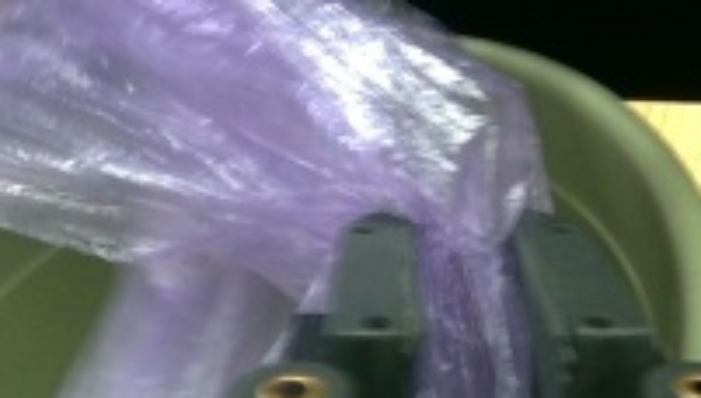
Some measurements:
Input: please estimate depth for point (256,148)
A. 141 millimetres
B. 260 millimetres
Output: A
Input: Quick one: depth of point (385,179)?
A. 119 millimetres
B. 33 millimetres
C. 63 millimetres
Output: A
Input: Which is the closer of the two, point (179,64) or point (85,329)?
A. point (85,329)
B. point (179,64)
Output: B
Input: Tell me the distance between the camera and point (503,162).
A. 64 millimetres
B. 114 millimetres
C. 203 millimetres
D. 360 millimetres
Output: B
Input: How far is it from point (179,64) over to point (85,329)?
A. 32 millimetres
B. 141 millimetres
C. 67 millimetres
Output: B
Input: Between point (524,340) and point (256,148), how far is it?
A. 69 millimetres
B. 98 millimetres
C. 198 millimetres
D. 139 millimetres
Output: A
Input: Depth of point (524,340) from the viewer?
A. 57 millimetres
B. 90 millimetres
Output: B
Input: Calculate the distance from point (503,162) to point (524,221).
Output: 14 millimetres
